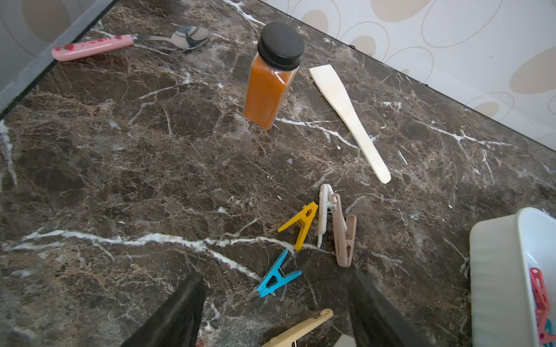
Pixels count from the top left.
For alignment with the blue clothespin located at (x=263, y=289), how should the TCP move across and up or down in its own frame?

12 millimeters left; 99 millimeters down

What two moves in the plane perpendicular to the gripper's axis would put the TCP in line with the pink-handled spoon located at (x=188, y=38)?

122 millimeters left; 123 millimeters up

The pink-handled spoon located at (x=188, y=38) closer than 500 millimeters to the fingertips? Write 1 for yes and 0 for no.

1

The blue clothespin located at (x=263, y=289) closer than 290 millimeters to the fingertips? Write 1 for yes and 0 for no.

1

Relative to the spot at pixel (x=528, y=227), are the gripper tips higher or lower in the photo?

lower

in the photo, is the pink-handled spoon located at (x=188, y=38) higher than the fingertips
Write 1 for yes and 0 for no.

1

